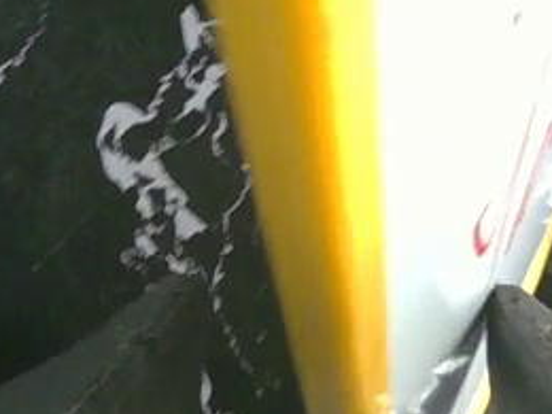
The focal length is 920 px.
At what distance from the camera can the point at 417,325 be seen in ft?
0.328

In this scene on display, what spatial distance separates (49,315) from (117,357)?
0.221ft

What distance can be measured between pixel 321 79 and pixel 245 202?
0.150 m

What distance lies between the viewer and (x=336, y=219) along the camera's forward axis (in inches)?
2.39

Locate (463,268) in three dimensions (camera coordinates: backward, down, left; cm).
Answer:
(-11.5, 0.8, -2.4)

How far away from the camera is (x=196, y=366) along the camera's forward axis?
0.157 metres

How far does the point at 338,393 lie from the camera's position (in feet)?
0.272

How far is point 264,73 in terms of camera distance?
2.07 inches

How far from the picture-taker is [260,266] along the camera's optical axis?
200 mm

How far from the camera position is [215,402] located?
0.619 feet

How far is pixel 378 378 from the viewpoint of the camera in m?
0.084

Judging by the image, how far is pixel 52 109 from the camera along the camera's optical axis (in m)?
0.182

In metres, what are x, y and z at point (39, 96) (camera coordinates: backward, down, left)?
(-0.181, -0.021, 0.045)

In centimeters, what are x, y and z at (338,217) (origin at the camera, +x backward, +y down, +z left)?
(-6.0, 0.1, -0.4)
